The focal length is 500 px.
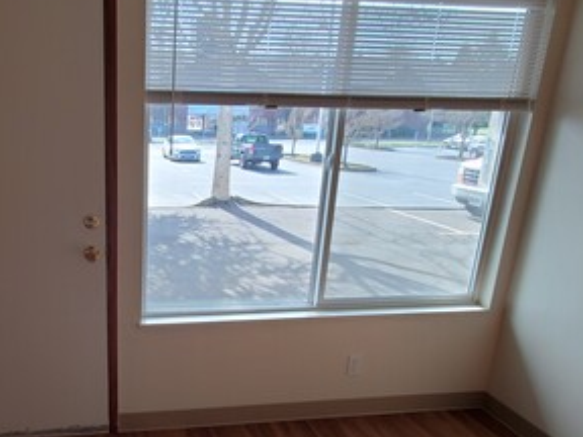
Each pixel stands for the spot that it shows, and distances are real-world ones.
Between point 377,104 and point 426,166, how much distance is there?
431 millimetres

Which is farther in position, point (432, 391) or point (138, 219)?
point (432, 391)

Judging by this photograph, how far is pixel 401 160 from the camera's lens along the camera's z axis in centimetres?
261

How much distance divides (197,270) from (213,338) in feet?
1.12

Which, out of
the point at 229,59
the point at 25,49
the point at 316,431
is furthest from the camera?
the point at 316,431

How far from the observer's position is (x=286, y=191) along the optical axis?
243cm

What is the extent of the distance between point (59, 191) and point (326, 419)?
5.86 ft

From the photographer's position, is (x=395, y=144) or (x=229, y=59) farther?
(x=395, y=144)

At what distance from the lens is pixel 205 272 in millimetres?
2361

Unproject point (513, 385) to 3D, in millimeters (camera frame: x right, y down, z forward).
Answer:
(1058, 872, 2846)

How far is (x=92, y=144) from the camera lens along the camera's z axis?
196 cm

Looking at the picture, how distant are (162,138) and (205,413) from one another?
1.36 meters

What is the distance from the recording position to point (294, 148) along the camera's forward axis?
7.85 ft

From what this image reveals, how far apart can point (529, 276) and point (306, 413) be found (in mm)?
1273

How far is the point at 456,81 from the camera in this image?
2.58 meters

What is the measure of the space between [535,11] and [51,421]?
113 inches

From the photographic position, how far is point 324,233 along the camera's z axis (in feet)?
8.33

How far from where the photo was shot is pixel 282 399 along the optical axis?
2.56 meters

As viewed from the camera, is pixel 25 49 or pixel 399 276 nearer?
pixel 25 49

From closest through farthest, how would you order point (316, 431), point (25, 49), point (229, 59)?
point (25, 49)
point (229, 59)
point (316, 431)

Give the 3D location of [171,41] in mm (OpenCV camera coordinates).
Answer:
(-514, -708, 2047)

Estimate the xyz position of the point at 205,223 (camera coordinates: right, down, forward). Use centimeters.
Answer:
(-42, 3, 230)

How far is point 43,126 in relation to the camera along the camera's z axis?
1.87m
